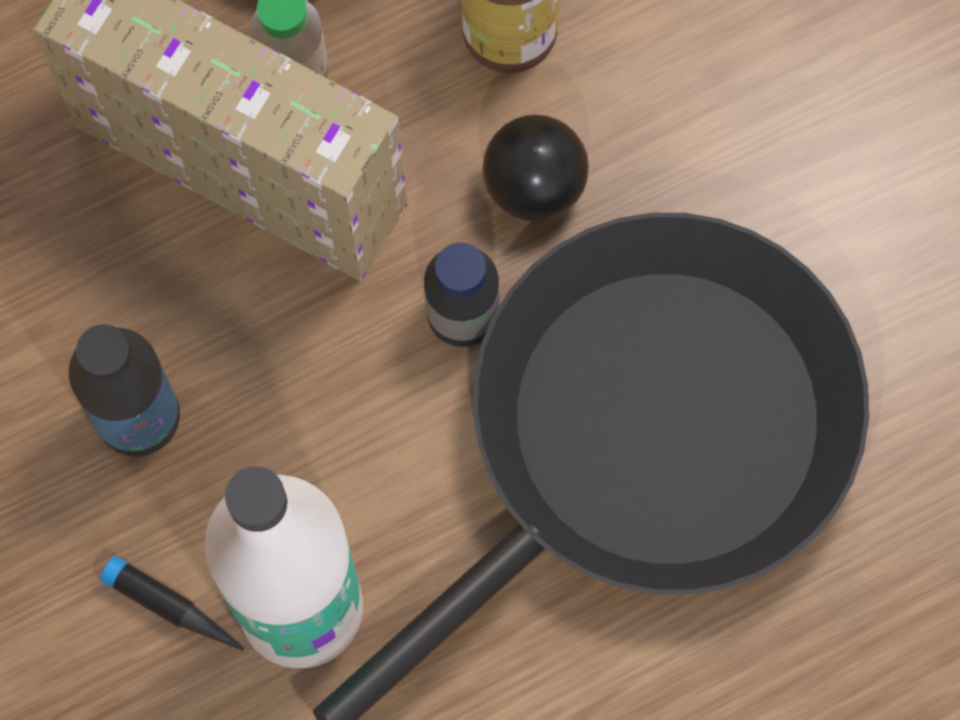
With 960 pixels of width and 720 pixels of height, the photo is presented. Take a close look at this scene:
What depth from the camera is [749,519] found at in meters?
1.578

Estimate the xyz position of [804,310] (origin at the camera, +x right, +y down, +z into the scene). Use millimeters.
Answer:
(201, -31, 1593)

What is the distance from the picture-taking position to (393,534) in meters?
1.582

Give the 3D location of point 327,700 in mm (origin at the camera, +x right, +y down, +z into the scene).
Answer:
(-88, 196, 1484)

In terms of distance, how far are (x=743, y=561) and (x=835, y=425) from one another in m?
0.104

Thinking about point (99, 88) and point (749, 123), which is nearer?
point (99, 88)

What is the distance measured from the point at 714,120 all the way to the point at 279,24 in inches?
11.44

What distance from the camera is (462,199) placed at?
1.642 meters

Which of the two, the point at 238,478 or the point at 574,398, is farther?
the point at 574,398

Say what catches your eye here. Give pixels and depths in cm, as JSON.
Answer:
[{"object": "bottle", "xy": [284, 568], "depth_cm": 135.1}, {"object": "box", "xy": [231, 122], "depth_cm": 148.8}]

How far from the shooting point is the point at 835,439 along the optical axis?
5.161ft

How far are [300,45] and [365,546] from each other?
1.021ft

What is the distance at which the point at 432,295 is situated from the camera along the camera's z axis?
1.551m

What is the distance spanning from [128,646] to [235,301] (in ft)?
0.745

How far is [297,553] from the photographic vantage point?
1349mm

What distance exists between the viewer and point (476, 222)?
163.7 cm

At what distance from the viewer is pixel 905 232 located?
1.633 meters
